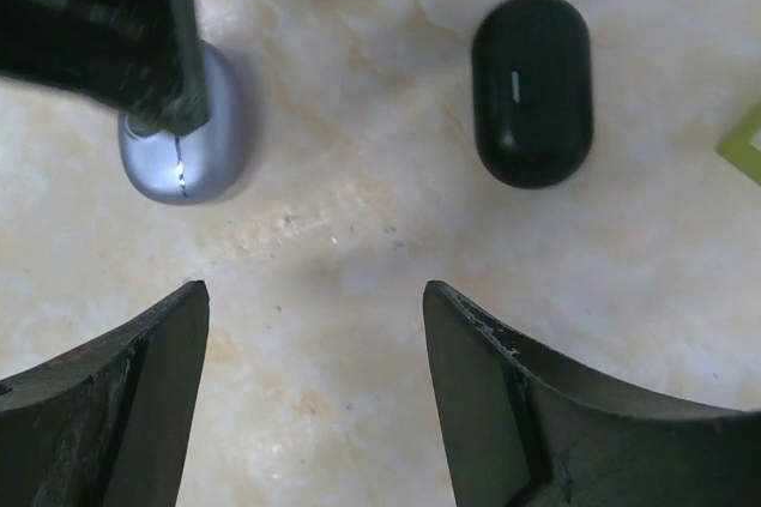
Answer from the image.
The lateral correction needed for the black oval case at pixel x=532, y=89 is to the right.
